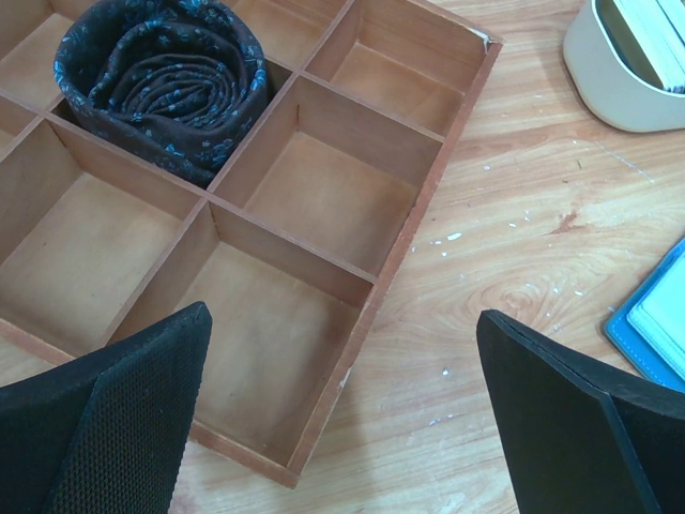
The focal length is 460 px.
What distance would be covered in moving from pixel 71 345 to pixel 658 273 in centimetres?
31.8

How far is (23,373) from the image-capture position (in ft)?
0.708

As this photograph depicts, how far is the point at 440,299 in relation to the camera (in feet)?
0.833

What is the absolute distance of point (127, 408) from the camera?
0.312 ft

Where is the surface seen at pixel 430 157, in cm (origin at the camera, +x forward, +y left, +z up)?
(24.2, -4.6, 5.2)

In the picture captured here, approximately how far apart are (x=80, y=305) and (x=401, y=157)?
0.179 metres

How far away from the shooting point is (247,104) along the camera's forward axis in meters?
0.203

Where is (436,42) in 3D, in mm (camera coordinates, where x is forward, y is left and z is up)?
(279, -57, 130)

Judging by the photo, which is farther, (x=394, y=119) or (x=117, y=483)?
(x=394, y=119)

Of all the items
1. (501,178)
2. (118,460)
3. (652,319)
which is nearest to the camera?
(118,460)

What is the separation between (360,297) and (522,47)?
0.769 feet

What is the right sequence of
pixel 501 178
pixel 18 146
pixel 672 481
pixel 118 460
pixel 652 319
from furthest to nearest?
pixel 501 178, pixel 652 319, pixel 18 146, pixel 118 460, pixel 672 481

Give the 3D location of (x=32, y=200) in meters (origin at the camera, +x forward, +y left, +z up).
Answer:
(0.223, 0.150, 0.027)

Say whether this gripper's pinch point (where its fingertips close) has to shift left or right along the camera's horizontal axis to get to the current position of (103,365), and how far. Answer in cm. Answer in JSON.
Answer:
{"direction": "left", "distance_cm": 4.9}

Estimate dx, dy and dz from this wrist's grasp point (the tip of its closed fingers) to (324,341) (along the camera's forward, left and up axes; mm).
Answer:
(83, 9, -22)

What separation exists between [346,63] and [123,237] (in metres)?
0.174

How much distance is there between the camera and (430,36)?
0.278 m

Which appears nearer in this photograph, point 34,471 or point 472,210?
point 34,471

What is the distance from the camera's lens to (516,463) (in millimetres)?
115

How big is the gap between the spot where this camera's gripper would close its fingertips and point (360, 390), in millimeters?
95

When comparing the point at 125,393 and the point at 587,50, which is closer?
the point at 125,393

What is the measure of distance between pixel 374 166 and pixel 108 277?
0.507 feet

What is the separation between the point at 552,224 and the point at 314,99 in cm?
16.0

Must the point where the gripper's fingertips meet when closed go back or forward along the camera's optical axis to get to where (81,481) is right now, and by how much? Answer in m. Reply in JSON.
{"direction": "back", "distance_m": 0.071}

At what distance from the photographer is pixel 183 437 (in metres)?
0.126

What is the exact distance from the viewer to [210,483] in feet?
0.686

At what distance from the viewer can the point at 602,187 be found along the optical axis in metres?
0.293
